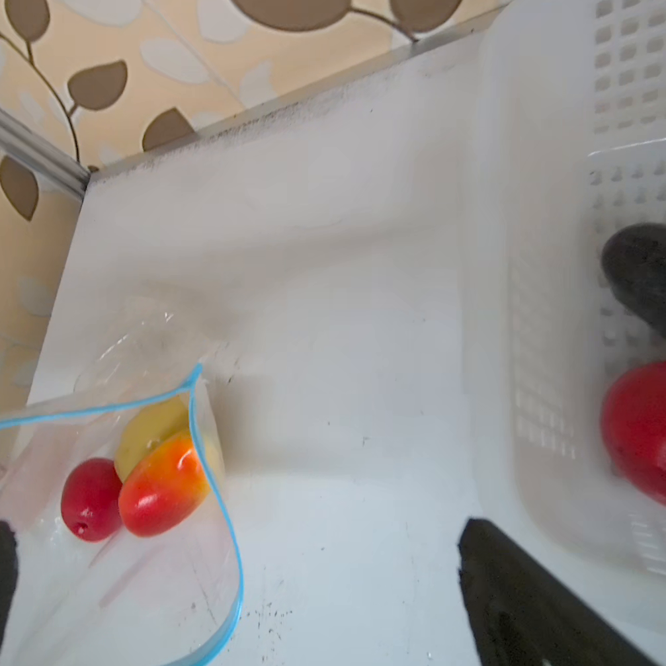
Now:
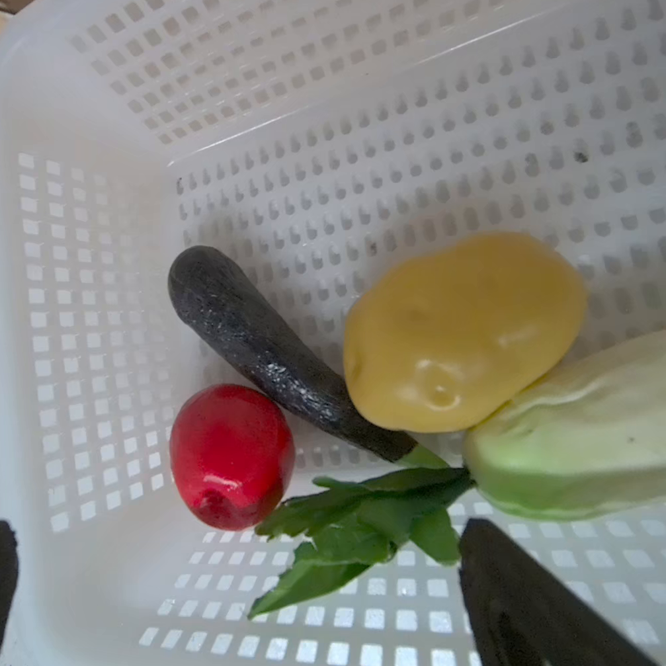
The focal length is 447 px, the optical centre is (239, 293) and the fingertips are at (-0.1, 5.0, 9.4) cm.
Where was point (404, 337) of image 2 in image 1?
out of view
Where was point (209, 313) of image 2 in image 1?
out of view
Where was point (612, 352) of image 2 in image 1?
out of view
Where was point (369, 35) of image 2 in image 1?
out of view
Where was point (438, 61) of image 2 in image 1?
out of view
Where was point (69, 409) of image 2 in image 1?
[524, 346]
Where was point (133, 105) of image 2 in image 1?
[601, 82]
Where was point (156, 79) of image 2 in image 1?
[648, 56]
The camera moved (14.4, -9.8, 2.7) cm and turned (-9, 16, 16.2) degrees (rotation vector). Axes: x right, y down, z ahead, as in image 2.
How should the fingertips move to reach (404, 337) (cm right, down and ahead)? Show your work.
Same point in image 1: out of view, so can't triangulate
Estimated depth ≈ 17.0 cm
Right of the camera = (x - centre x) * depth / focal length = (404 - 239) * 17.0 / 447 = 6.3 cm
Down from the camera = (y - centre y) * depth / focal length = (337 - 293) * 17.0 / 447 = 1.7 cm
Offset = (right, down, depth) - fingertips = (6.3, 1.7, 17.0) - (-0.1, 5.0, 9.4) = (6.4, -3.3, 7.6) cm
Would closing now pinch that exact spot? no
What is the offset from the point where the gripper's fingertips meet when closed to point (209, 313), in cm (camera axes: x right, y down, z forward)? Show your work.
Same point in image 1: out of view, so can't triangulate
Estimated depth ≈ 22.0 cm
Right of the camera = (x - centre x) * depth / focal length = (209 - 239) * 22.0 / 447 = -1.5 cm
Down from the camera = (y - centre y) * depth / focal length = (313 - 293) * 22.0 / 447 = 1.0 cm
Offset = (right, down, depth) - fingertips = (-1.5, 1.0, 22.0) - (-0.1, 5.0, 9.4) = (-1.4, -4.0, 12.6) cm
Would closing now pinch that exact spot? no
